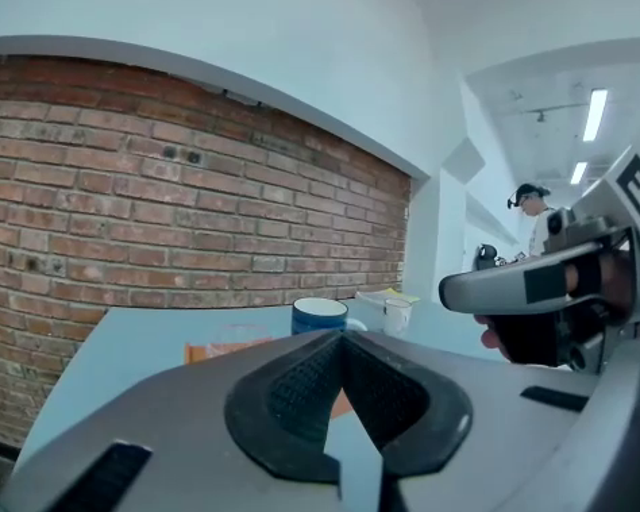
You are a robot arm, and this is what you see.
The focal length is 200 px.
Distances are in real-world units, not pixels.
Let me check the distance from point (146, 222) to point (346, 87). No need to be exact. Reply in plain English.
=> The estimated distance from point (346, 87) to point (146, 222) is 774 mm.
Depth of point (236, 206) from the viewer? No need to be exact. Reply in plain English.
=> From the viewpoint of this photo, point (236, 206) is 589 mm away.
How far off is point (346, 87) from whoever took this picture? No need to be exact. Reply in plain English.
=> The photo places point (346, 87) at a depth of 586 mm.
